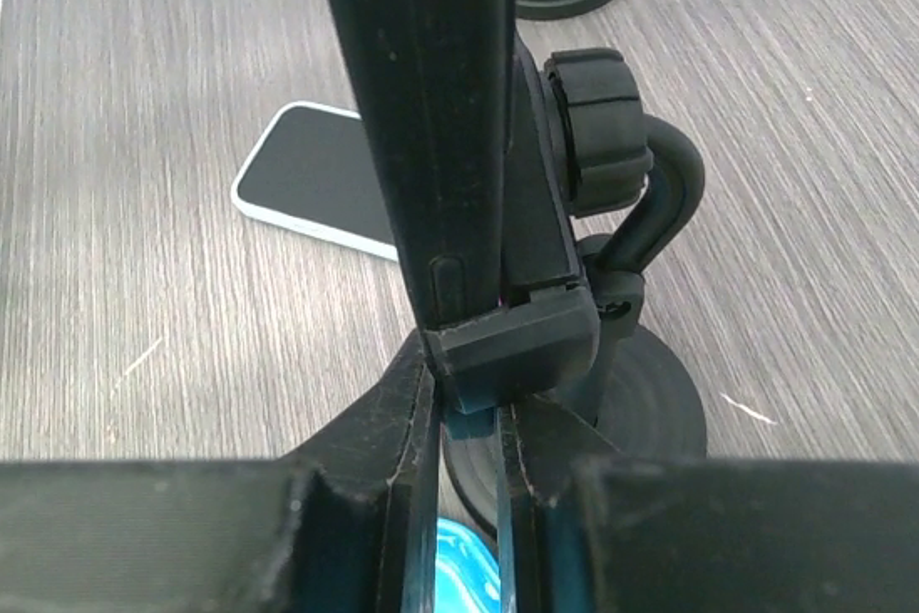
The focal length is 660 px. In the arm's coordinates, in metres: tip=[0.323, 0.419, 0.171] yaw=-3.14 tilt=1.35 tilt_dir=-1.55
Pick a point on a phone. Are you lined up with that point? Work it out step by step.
Phone: at (305, 181)
Going straight down, the gripper lands at: (510, 480)
Gap right in the image ≈ -0.108 m
Gap up in the image ≈ 0.155 m
Image right, in the arm's axes = (cos(yaw), sin(yaw)) = (cos(-3.14), sin(-3.14)) = (-1.000, -0.002)
Image up, in the arm's axes = (-sin(yaw), cos(yaw)) = (0.002, -1.000)
Move = gap right * image right + gap up * image up = -0.108 * (-1.000, -0.002) + 0.155 * (0.002, -1.000) = (0.108, -0.155) m
Target = tip + move = (0.323, 0.419) + (0.108, -0.155) = (0.431, 0.264) m
Length of the move = sqrt(0.108^2 + (-0.155)^2) = 0.189 m
Lined up (within 0.02 m)? 0.189 >= 0.02, so no
